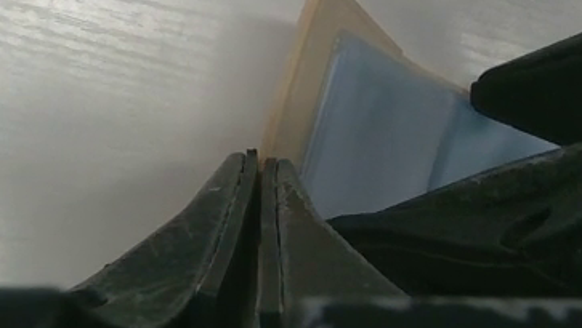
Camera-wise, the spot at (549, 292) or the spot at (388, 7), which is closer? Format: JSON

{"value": "spot at (549, 292)"}

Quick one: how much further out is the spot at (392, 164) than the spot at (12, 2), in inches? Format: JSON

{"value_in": 1.5}

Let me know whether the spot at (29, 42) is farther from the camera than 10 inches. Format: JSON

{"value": false}

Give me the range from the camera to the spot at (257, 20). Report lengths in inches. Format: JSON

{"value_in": 7.9}

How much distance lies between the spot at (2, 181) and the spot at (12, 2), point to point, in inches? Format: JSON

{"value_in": 1.8}

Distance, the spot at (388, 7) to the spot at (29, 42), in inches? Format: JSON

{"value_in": 4.2}

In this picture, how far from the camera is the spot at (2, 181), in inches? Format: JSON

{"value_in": 7.1}

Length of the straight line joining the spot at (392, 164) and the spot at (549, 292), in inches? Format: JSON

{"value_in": 4.4}

